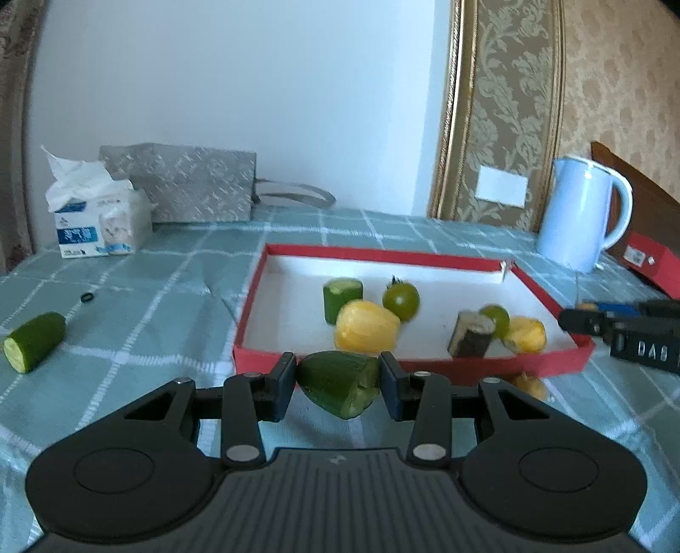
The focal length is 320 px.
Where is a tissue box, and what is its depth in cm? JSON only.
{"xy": [107, 225], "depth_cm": 33.3}
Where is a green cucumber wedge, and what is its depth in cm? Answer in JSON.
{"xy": [341, 381], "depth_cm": 12.5}
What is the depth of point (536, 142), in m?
0.71
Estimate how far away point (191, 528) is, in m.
0.04
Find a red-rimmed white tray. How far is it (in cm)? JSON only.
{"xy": [281, 317], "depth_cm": 28.0}
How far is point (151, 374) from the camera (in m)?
0.20
